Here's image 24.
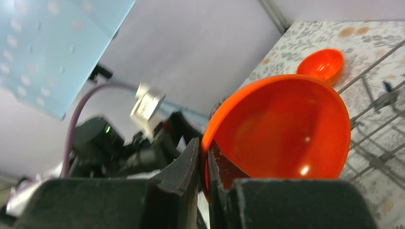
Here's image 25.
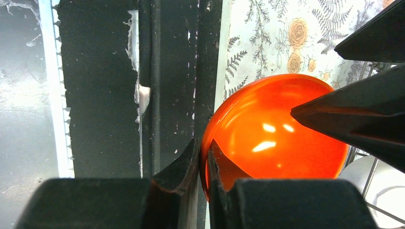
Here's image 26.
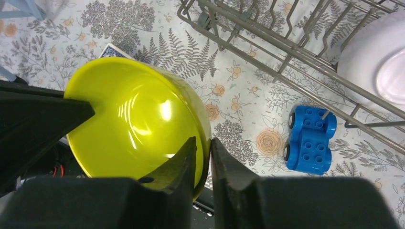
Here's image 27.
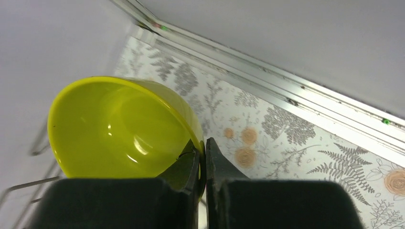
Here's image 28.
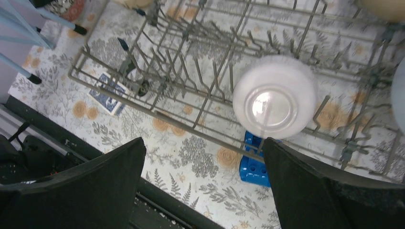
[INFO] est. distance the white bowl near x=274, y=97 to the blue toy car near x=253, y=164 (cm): 11.9
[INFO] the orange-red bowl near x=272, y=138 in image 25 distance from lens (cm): 17.1
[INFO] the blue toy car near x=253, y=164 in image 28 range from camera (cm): 30.8
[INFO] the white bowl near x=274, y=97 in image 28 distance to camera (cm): 23.4
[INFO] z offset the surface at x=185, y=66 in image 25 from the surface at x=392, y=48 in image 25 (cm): 8.0
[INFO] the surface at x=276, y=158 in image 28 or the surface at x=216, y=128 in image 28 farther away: surface at x=216, y=128 in image 28
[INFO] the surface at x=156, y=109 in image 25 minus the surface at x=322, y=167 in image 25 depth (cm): 4.5
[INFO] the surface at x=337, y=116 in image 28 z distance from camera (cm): 32.2
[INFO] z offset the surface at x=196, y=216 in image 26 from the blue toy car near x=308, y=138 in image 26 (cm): 5.5
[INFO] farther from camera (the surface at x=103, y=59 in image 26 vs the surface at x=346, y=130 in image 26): surface at x=346, y=130 in image 26
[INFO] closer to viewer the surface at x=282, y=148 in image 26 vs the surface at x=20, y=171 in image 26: surface at x=20, y=171 in image 26
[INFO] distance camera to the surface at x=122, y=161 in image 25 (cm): 20.0
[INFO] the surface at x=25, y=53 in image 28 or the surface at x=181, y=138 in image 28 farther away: surface at x=25, y=53 in image 28
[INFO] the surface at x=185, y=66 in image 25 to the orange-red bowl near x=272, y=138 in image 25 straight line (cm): 11.0
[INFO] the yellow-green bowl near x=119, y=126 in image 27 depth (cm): 17.3
